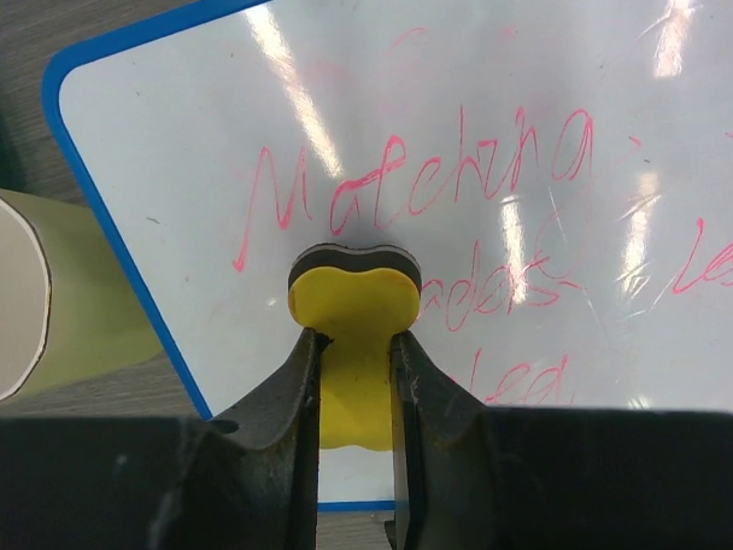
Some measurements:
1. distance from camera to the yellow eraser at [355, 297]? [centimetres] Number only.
13.1
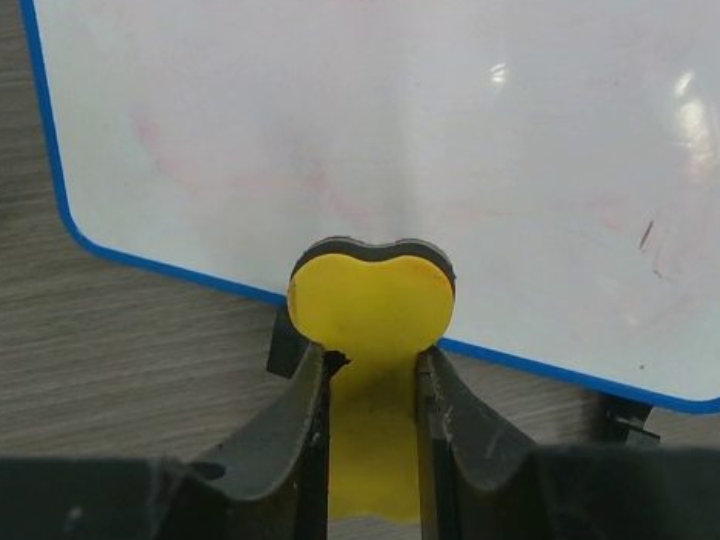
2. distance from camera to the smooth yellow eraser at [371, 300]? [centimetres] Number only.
13.7
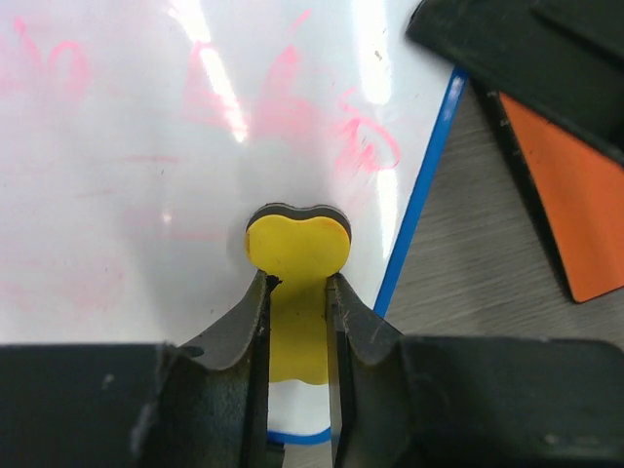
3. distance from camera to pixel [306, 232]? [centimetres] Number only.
13.2
